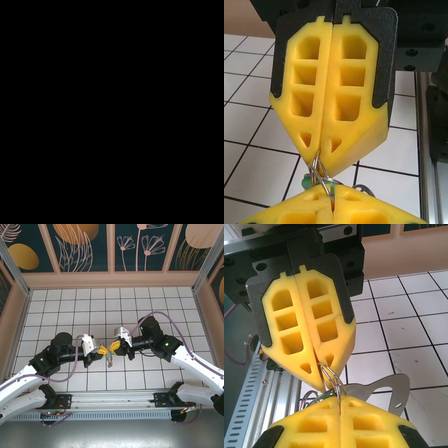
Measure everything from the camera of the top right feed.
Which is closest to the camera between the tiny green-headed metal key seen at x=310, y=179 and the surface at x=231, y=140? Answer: The tiny green-headed metal key seen at x=310, y=179
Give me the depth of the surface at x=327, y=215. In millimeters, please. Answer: 69 millimeters
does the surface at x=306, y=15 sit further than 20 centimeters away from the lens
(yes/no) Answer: No
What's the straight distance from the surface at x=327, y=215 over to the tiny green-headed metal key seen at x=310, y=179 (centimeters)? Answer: 3 centimeters
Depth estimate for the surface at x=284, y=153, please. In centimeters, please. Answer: 42 centimeters
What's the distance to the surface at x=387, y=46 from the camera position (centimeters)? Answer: 9 centimeters
